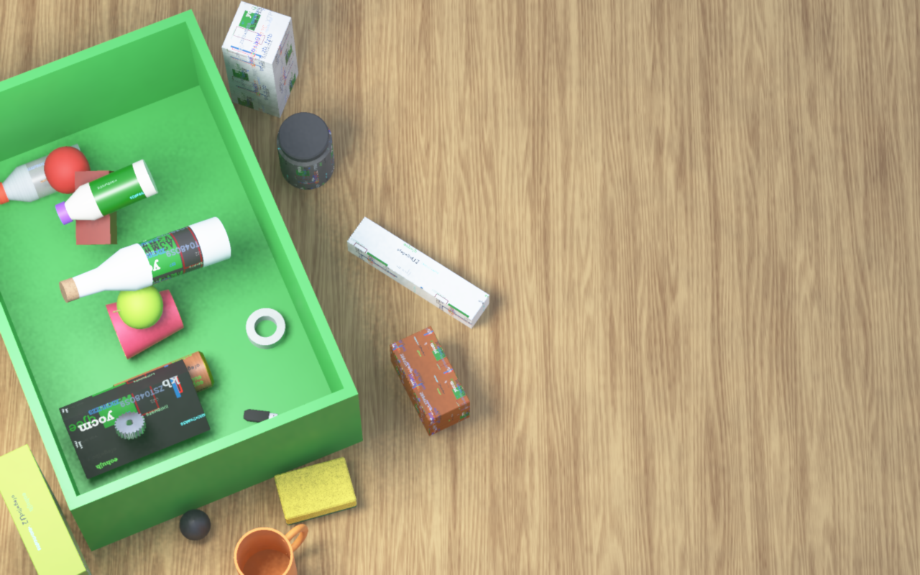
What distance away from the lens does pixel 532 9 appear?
12.893ft

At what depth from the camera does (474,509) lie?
3.679 m

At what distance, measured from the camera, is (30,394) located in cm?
350.0

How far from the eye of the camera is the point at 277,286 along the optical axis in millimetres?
3782

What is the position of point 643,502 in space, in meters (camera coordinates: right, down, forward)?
(0.252, 0.295, 3.683)

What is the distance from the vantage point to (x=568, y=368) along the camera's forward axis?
12.293ft

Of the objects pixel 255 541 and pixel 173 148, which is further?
pixel 173 148

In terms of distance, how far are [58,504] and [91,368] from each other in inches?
8.22

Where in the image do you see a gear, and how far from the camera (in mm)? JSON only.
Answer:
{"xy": [130, 425], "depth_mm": 3608}

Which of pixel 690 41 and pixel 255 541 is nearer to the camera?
pixel 255 541

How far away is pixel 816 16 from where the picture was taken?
3.929 metres

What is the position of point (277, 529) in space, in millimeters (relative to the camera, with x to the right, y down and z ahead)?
(-250, 330, 3668)

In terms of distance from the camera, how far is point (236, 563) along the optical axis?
353.7cm

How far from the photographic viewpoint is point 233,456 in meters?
3.530

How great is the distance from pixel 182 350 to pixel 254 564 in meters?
0.324

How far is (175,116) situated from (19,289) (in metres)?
0.338

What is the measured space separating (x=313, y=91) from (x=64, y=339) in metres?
0.510
